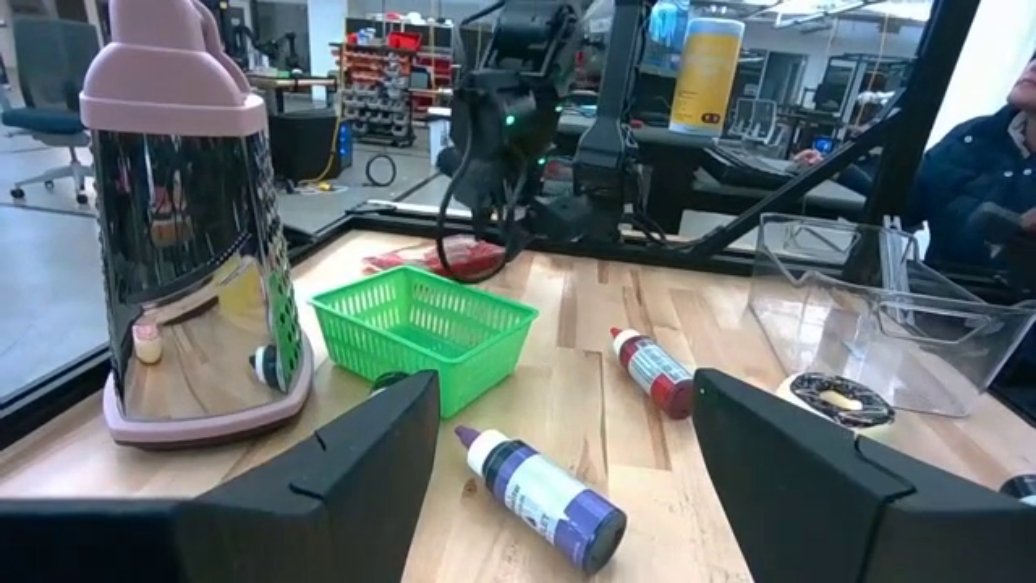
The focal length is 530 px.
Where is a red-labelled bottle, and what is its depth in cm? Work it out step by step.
Position in the image: (664, 378)
Endpoints: (638, 383), (668, 354)
Size in the image = √((668 - 638)² + (383 - 354)²) = 42 px
Real size ≈ 3.3 cm
Distance = focal length · real size / size in the image = 530 · 3.3 / 42 = 41.6 cm
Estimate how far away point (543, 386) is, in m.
0.425
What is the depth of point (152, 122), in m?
0.255
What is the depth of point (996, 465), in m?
0.381
